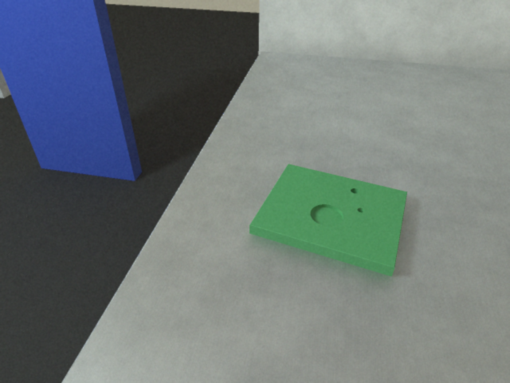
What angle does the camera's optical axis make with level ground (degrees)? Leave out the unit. 38
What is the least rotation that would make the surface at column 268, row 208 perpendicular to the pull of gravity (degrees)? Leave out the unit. 0
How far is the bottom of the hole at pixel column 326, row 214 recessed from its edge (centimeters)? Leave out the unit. 0.4
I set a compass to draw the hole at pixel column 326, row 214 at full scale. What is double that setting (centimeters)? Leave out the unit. 3.1
